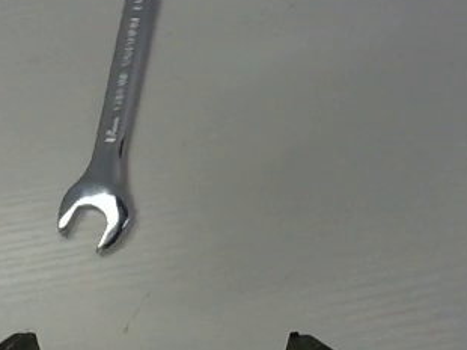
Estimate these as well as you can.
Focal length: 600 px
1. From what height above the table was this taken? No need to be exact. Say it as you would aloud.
Ten inches
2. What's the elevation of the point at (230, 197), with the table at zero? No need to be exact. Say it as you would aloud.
Zero inches
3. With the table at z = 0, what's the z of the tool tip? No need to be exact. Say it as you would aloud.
Five inches
